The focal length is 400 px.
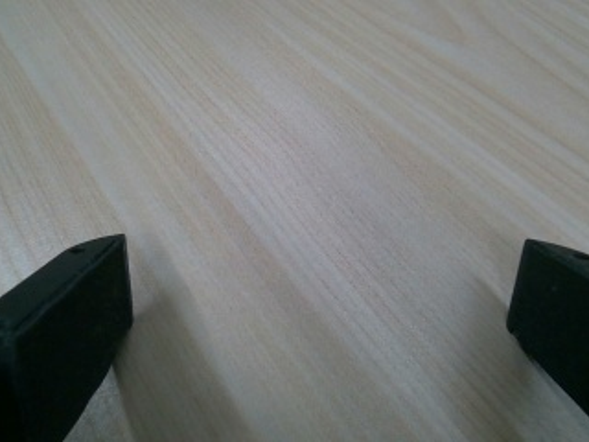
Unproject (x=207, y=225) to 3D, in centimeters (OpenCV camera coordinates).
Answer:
(-2.4, 0.1, 10.9)

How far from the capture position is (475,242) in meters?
0.108

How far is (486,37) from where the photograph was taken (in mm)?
146

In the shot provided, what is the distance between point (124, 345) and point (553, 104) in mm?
146

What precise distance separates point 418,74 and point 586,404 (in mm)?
105

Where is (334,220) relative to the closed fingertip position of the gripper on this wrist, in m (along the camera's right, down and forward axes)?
(0.006, -0.007, -0.003)

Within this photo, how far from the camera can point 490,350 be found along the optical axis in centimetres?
9.5

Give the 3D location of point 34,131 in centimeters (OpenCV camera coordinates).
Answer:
(-8.2, -2.8, 12.2)

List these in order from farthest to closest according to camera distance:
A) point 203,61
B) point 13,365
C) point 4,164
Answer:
1. point 203,61
2. point 4,164
3. point 13,365

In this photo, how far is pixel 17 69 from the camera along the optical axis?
13.5cm

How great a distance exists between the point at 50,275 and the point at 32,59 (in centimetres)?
11.4

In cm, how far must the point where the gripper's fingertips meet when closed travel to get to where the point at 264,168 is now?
2.6

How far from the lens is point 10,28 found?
145 mm

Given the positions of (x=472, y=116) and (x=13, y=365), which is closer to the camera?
(x=13, y=365)

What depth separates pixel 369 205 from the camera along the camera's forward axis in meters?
0.112

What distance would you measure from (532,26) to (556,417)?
0.434ft

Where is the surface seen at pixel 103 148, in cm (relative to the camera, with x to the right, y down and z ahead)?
(-5.8, -2.2, 12.0)

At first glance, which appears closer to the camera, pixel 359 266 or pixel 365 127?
pixel 359 266

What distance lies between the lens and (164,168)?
0.383ft

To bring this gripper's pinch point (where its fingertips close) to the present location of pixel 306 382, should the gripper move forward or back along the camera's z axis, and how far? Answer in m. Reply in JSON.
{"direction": "back", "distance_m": 0.022}

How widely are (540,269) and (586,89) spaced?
9.1 centimetres

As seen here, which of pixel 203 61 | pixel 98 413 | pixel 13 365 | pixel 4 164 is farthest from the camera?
pixel 203 61

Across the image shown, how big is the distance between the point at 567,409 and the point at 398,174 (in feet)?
0.225

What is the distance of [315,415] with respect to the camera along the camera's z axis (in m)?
0.088

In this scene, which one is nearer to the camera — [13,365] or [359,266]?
[13,365]

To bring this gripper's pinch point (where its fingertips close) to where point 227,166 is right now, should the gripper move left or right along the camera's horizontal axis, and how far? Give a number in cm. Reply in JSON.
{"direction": "left", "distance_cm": 2.4}

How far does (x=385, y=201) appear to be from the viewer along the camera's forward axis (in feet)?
0.371
